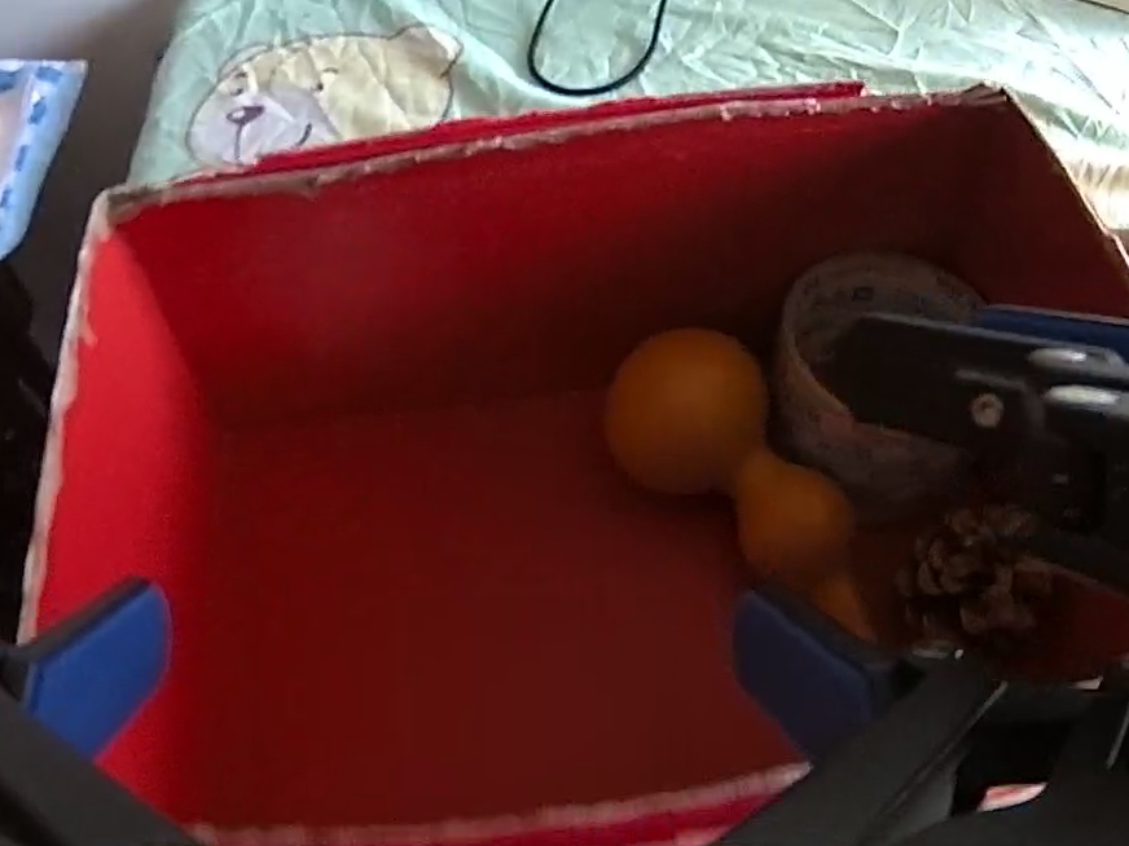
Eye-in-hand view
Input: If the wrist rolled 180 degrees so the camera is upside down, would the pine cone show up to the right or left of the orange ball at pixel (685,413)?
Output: left
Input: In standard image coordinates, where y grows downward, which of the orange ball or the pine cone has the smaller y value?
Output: the orange ball
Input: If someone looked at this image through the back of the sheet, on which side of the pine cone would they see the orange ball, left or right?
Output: right
